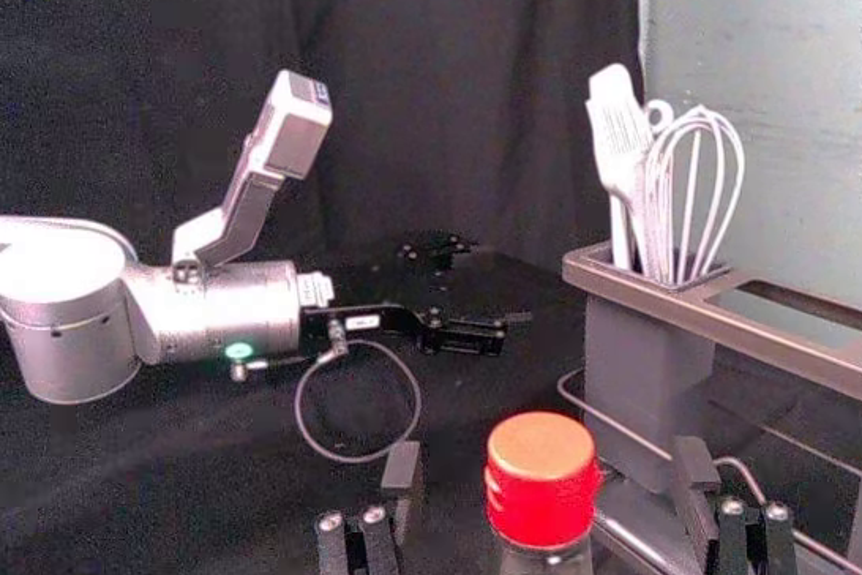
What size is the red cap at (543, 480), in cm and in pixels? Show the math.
Actual span: about 3.4 cm
Edges: (543, 413), (543, 547)
Span in the image = 547 - 413 = 134 px
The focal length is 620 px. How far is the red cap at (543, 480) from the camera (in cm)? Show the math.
Depth = focal length * actual span / span in the image = 620 * 3.4 / 134 = 15.7 cm
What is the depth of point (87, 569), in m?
0.348
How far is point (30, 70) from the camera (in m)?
0.618
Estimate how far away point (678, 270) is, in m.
0.311
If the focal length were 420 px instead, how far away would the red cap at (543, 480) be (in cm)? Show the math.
Depth = focal length * actual span / span in the image = 420 * 3.4 / 134 = 10.7 cm
